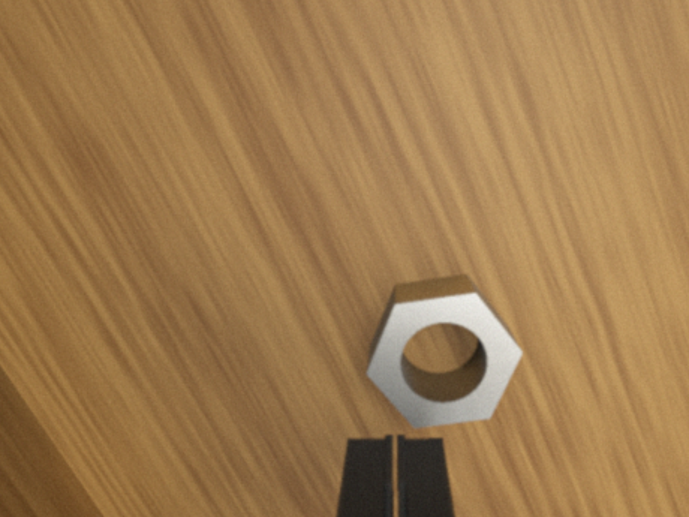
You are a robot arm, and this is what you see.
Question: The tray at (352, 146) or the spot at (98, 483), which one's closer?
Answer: The tray at (352, 146)

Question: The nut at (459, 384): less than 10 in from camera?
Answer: Yes

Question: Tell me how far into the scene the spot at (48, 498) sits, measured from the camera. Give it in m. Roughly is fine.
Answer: Approximately 0.16 m

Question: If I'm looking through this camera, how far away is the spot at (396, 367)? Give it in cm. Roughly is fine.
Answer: Approximately 14 cm

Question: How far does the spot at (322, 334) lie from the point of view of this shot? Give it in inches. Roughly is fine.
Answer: Approximately 6 in

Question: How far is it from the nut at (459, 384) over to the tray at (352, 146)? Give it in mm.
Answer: Approximately 64 mm

